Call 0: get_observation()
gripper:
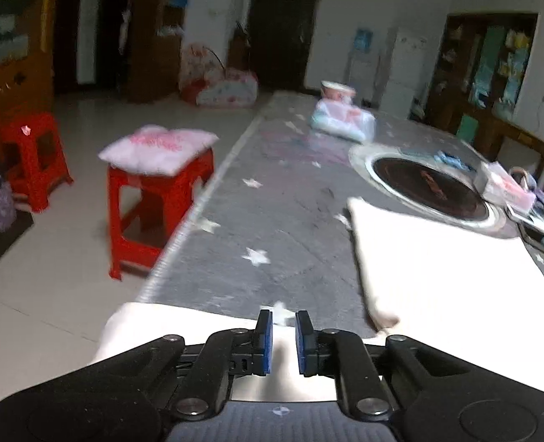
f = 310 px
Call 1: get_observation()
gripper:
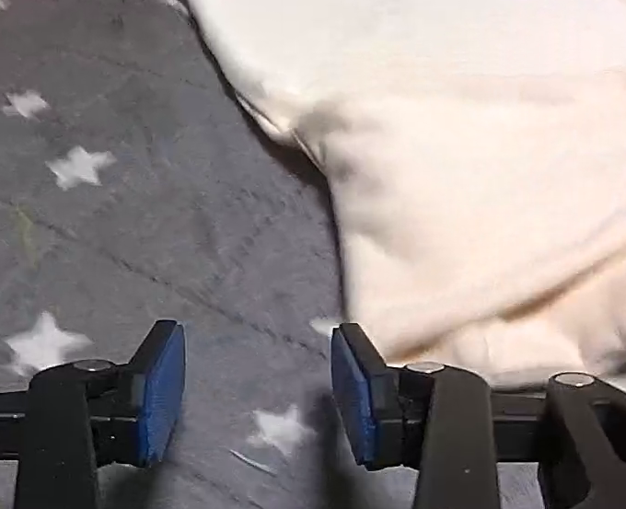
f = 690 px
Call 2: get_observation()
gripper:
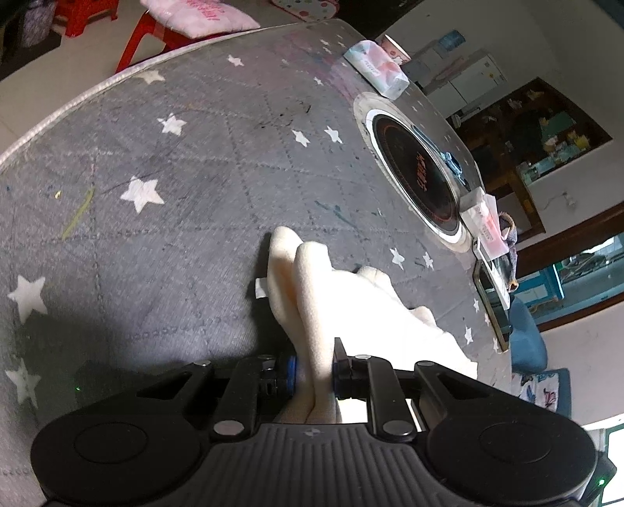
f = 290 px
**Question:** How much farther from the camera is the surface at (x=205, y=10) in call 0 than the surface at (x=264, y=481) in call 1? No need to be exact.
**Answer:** 3.2 meters.

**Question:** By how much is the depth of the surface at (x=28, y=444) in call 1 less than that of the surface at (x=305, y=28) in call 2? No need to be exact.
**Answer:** 0.3 meters.

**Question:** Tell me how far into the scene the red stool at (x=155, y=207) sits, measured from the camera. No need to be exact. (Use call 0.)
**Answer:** 1.2 meters.

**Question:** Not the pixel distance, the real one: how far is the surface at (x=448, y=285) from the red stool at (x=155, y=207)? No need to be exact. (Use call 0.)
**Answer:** 1.2 meters.

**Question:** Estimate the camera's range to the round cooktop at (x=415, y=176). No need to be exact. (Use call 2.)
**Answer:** 0.4 meters.

